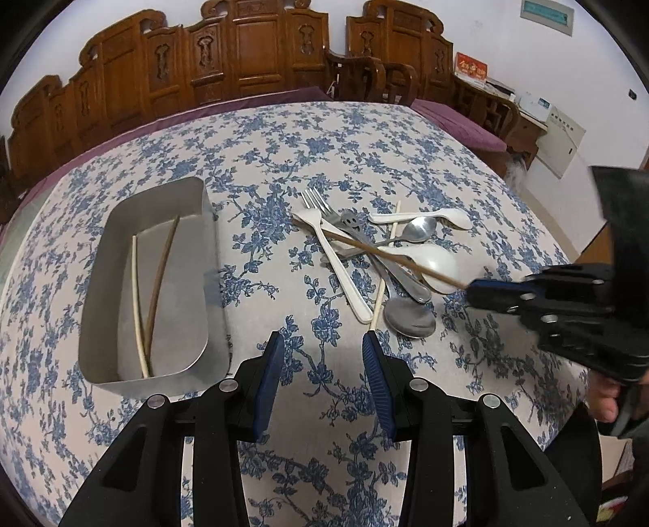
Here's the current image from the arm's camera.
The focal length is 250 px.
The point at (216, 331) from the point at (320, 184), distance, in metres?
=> around 0.234 metres
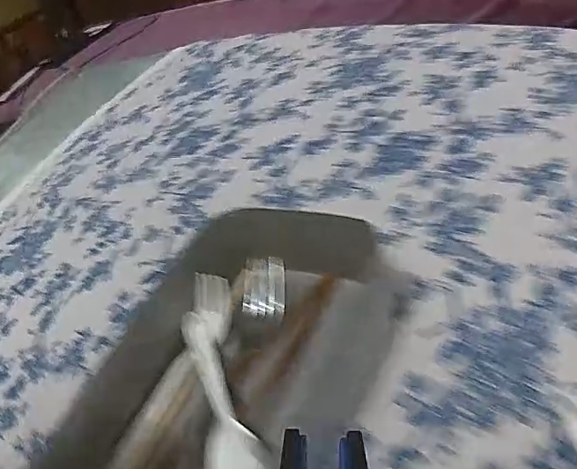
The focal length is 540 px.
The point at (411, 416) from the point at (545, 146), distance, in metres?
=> around 0.242 metres
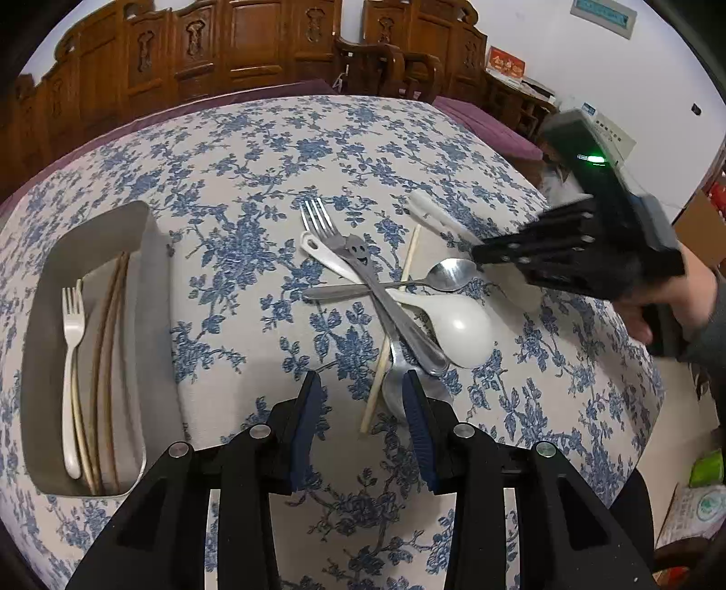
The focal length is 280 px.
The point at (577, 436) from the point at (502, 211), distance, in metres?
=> around 0.279 metres
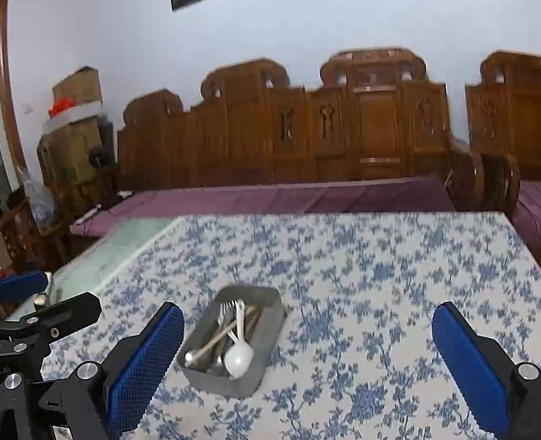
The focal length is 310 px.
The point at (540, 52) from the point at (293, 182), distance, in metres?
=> around 1.526 metres
